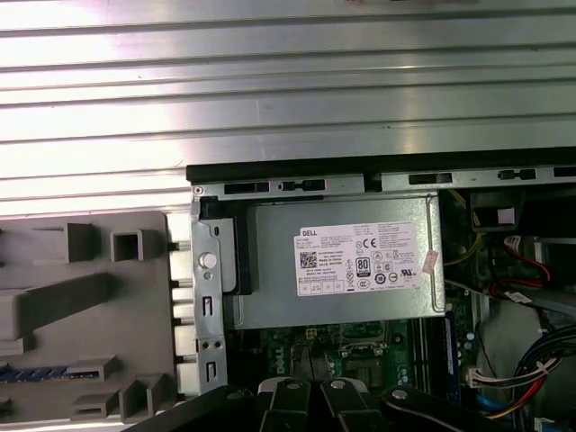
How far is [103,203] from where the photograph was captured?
38.1 centimetres

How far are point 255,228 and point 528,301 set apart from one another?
0.24 m

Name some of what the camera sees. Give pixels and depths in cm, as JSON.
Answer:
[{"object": "power supply", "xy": [342, 271], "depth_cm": 22.3}]

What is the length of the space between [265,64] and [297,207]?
233 millimetres

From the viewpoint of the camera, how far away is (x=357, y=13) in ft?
1.28

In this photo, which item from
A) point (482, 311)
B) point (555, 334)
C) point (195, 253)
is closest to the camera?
point (195, 253)

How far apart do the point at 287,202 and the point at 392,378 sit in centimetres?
24.6

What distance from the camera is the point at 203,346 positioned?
206mm

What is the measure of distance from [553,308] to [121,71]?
0.46 meters

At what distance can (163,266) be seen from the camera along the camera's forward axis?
0.37 metres

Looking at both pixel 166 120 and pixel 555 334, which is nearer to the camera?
pixel 555 334

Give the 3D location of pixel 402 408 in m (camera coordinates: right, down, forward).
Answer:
(0.028, 0.046, 0.087)

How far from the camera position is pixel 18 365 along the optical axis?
0.36 metres

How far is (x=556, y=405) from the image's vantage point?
376 mm

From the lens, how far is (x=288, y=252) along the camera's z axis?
223 millimetres

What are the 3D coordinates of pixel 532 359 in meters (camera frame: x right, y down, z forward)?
(0.223, 0.126, 0.320)

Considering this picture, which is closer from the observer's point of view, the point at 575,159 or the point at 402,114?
the point at 575,159

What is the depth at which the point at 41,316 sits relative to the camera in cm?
25.8
